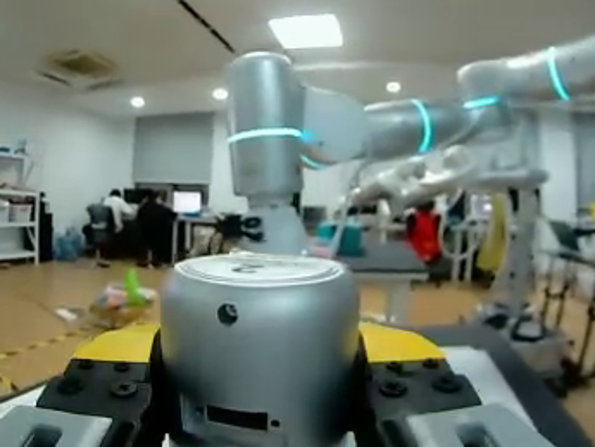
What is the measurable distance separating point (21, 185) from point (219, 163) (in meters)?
2.92

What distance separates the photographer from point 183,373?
0.258 feet

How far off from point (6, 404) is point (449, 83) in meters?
4.83

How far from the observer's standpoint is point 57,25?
2.50 metres

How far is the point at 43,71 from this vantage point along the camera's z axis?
11.623ft

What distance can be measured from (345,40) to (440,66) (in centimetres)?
124.7

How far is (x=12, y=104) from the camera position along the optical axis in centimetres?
363.7

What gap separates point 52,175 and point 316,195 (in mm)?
3816

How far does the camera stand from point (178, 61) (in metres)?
3.67

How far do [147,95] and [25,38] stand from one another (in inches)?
83.93

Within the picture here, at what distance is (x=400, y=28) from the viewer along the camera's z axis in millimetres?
2939

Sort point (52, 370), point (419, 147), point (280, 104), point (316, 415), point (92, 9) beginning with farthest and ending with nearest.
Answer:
point (92, 9), point (52, 370), point (419, 147), point (280, 104), point (316, 415)

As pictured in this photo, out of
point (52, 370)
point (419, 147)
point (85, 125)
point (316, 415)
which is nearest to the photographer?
point (316, 415)

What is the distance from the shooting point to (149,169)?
17.180 feet

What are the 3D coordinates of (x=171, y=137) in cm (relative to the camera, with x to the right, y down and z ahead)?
(-190.5, -128.2, 519.3)

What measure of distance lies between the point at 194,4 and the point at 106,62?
5.691 ft

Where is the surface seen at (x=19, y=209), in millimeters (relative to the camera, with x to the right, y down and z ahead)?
(-3605, -44, 3786)

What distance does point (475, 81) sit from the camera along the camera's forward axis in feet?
2.02

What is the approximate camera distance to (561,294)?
201.3 centimetres

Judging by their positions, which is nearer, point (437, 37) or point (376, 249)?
point (376, 249)

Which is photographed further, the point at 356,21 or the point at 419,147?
the point at 356,21

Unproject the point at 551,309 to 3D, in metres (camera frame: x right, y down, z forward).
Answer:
(2.092, 0.791, 2.441)

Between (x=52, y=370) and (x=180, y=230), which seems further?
(x=180, y=230)
